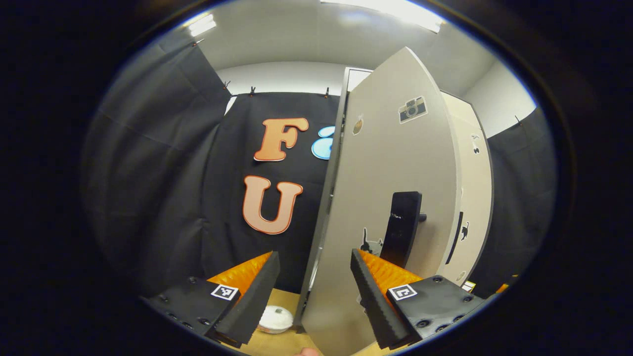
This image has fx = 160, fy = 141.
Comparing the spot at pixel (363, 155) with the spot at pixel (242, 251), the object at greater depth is the spot at pixel (242, 251).
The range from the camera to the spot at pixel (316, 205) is 30.4 inches.
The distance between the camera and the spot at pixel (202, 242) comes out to 25.9 inches.
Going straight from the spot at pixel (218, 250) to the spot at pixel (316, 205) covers 26.3 inches.
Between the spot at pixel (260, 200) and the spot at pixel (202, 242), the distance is 18.5 inches.
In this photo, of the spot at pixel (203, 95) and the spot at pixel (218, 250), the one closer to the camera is the spot at pixel (203, 95).
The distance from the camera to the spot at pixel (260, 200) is 30.7 inches.
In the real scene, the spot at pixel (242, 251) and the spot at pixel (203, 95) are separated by 41.1 inches, point to point.
